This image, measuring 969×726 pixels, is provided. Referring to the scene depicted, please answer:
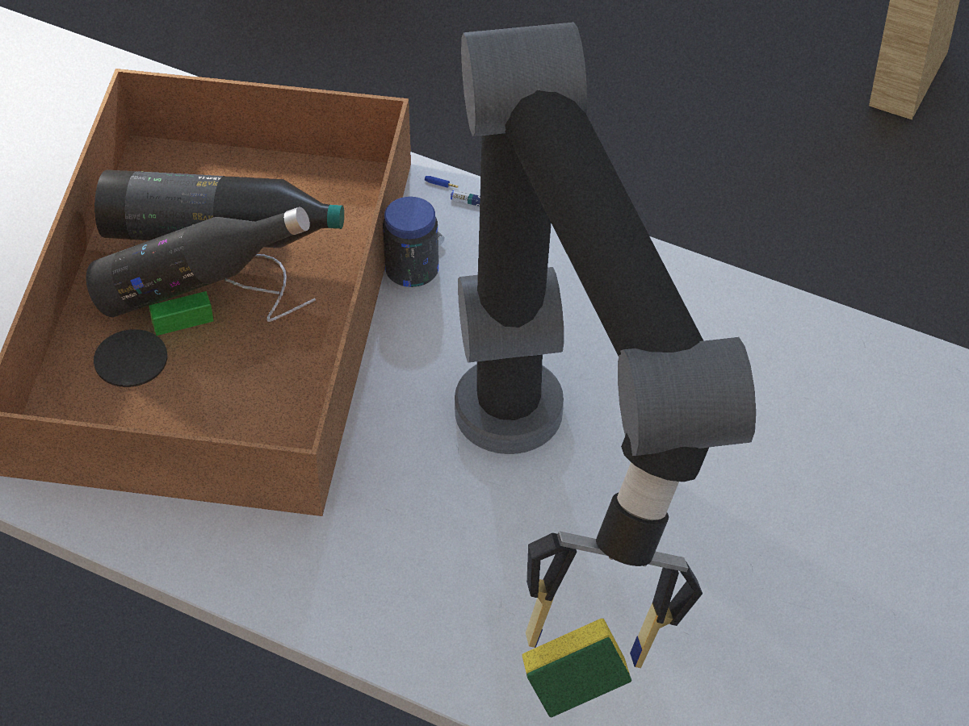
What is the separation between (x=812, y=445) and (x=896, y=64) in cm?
137.8

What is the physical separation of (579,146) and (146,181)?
823 mm

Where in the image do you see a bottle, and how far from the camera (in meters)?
(184, 260), 2.444 meters

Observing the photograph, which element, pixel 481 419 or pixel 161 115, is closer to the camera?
pixel 481 419

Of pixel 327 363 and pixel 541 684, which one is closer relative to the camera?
pixel 541 684

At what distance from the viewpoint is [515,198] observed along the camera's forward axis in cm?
206.4

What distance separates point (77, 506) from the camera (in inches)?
93.22

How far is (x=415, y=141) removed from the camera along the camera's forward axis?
3641mm

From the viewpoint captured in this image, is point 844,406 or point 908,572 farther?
point 844,406

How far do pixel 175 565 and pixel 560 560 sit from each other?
1.907 feet

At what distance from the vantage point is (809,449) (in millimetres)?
2422

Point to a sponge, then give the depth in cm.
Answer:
(576, 668), 196.8 cm

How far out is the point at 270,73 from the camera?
3761mm

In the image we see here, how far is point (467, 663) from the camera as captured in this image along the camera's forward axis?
87.74 inches

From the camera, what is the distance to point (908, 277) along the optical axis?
3426 mm

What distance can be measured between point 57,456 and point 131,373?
0.184m

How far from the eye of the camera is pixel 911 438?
243.3cm

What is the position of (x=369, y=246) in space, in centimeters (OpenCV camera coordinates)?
(-14.2, -14.4, 247.5)

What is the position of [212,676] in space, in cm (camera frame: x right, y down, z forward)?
(-39.6, 45.8, 291.8)
